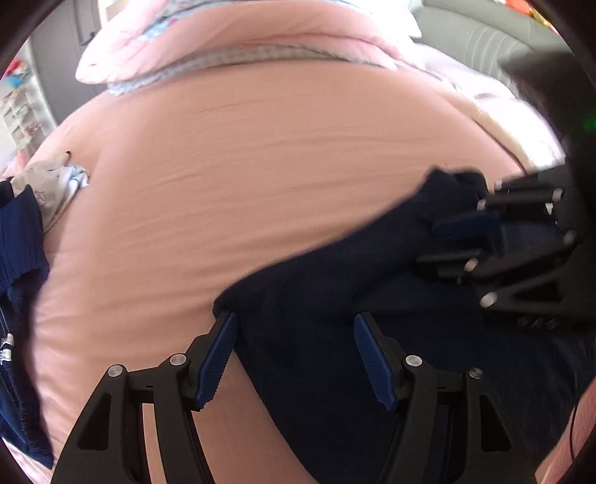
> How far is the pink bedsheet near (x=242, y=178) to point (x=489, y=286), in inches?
roughly 7 inches
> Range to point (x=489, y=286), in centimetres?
roughly 9 centimetres
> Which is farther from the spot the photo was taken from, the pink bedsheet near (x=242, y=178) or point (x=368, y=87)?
point (x=368, y=87)
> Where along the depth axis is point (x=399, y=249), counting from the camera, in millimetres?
roughly 147 millimetres
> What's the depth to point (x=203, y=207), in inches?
roughly 6 inches
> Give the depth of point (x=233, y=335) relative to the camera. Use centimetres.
roughly 11 centimetres
